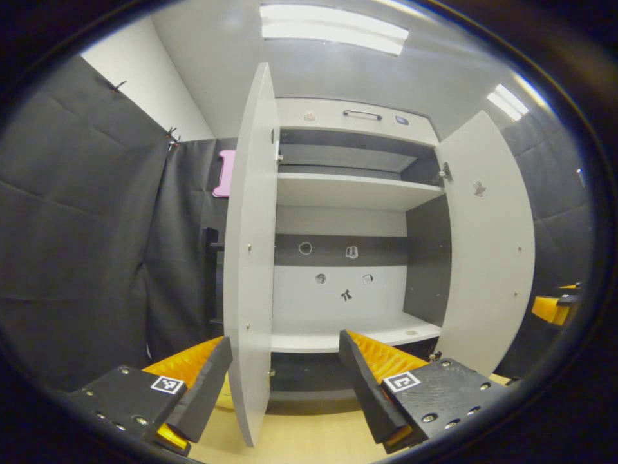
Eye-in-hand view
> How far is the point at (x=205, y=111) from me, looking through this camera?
Approx. 1464 mm
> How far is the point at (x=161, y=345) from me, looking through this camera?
Approx. 510 mm
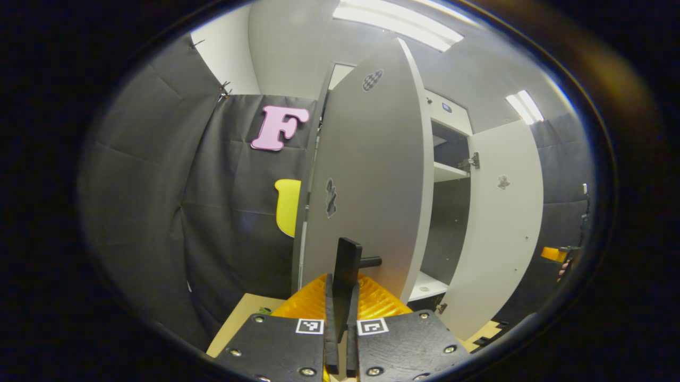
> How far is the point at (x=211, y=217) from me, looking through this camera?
Approx. 432 mm
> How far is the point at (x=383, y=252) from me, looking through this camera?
Approx. 113 mm
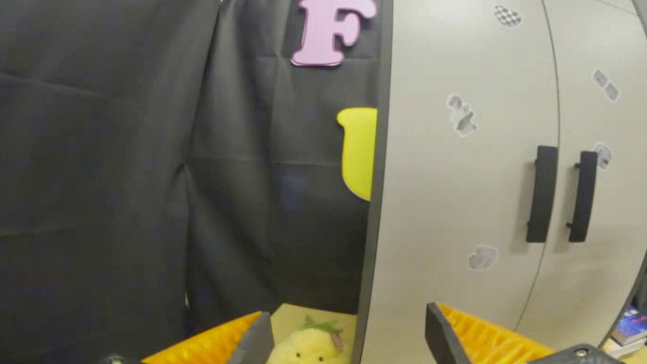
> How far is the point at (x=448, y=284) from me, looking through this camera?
Approx. 372 mm
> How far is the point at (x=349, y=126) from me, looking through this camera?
Approx. 749 mm
